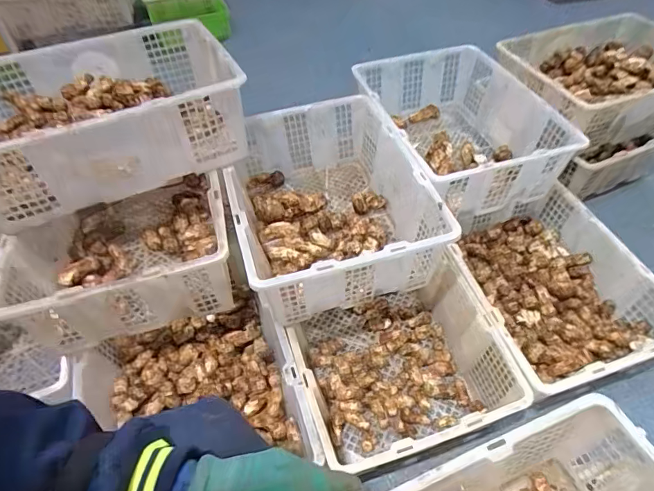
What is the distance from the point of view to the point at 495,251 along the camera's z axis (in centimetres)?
100.1

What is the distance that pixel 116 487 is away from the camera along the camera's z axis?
284 mm

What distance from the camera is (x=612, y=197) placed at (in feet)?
3.736

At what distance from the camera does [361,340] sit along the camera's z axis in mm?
915

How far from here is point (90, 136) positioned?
632 mm

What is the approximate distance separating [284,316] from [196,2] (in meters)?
1.523

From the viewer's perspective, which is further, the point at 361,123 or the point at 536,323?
the point at 361,123

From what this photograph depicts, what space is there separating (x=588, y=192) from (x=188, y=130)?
100.5cm

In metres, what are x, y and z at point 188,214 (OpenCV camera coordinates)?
(-0.277, -0.062, 0.868)

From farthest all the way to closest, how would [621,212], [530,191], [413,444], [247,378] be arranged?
[621,212], [530,191], [247,378], [413,444]

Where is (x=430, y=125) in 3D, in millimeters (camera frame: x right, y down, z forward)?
(273, -315, 1110)

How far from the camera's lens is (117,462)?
29.4cm

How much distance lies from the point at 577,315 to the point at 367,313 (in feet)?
1.413

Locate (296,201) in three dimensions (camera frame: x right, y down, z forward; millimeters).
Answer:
(-60, -90, 878)

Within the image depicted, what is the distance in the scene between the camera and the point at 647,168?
1184 mm

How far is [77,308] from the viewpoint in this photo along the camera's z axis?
0.682 meters

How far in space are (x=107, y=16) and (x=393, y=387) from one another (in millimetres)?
1542

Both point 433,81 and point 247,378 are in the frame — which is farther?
point 433,81

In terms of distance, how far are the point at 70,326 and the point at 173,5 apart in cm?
154.4

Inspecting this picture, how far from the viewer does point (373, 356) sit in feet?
2.832

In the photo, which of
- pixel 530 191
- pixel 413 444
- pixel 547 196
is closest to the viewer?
pixel 413 444

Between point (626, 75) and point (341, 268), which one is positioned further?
point (626, 75)

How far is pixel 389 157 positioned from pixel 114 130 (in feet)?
1.652
